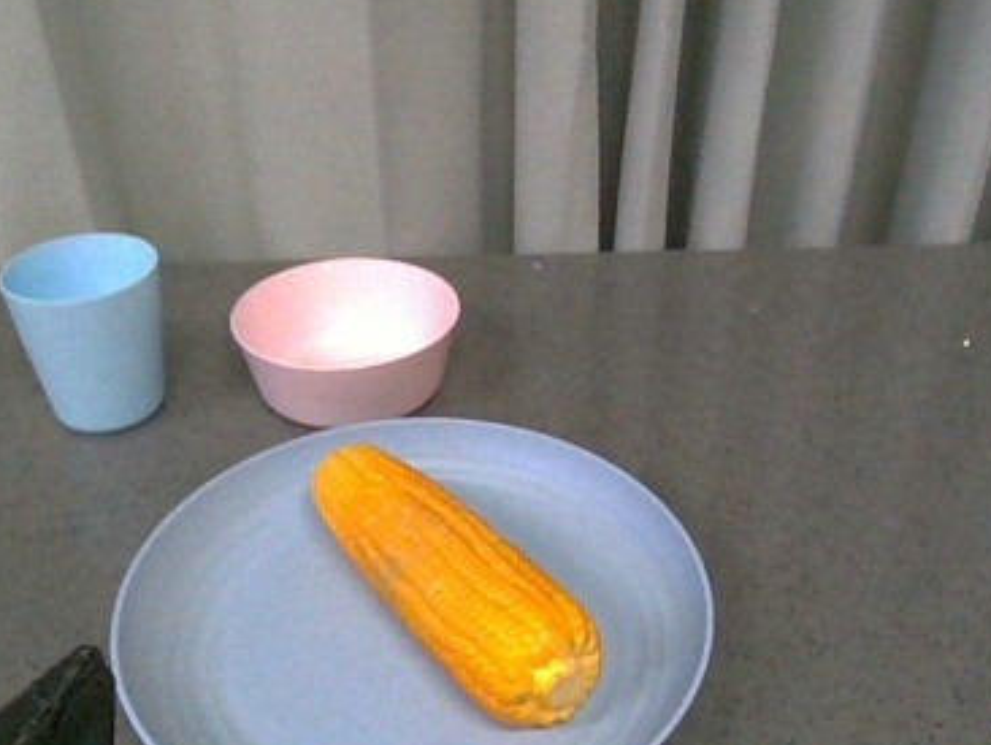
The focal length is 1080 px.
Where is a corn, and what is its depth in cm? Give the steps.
Pixel: (480, 605)
Opposite edges: (410, 624), (500, 534)
Span in the image = sqrt((500 - 410)^2 + (624 - 534)^2) = 127 px
Actual span ≈ 4.7 cm
Distance = focal length * actual span / span in the image = 1080 * 4.7 / 127 = 40.0 cm
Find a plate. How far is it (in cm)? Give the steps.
Pixel: (288, 700)
Opposite edges: (112, 636), (710, 636)
Span in the image = 710 - 112 = 598 px
Actual span ≈ 21.8 cm
Distance = focal length * actual span / span in the image = 1080 * 21.8 / 598 = 39.4 cm
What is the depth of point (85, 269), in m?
0.560
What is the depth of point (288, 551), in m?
0.462
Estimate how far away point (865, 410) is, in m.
0.568
